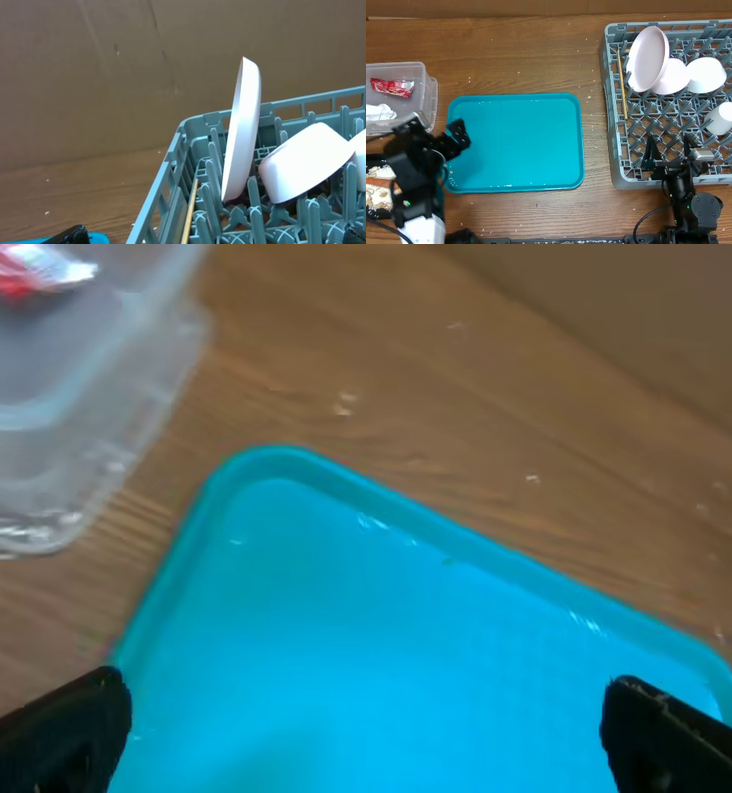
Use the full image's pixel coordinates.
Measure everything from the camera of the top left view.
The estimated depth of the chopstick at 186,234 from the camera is 33.1 cm.
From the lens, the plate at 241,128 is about 25.9 cm away.
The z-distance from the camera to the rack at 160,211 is 30.2 cm.
